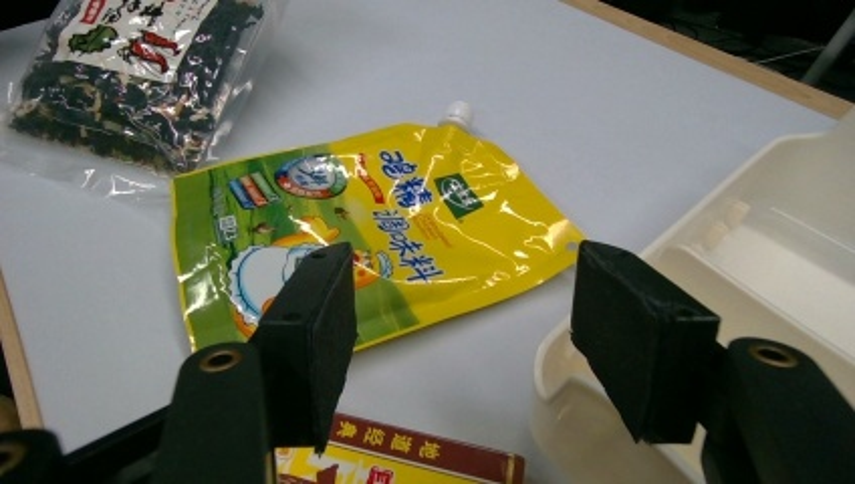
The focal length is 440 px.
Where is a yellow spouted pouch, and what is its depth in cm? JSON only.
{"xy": [414, 190], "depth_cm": 26.8}
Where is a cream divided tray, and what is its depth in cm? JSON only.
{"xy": [755, 253], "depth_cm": 24.6}
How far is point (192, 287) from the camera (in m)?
0.21
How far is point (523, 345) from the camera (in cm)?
21.6
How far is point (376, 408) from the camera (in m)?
0.20
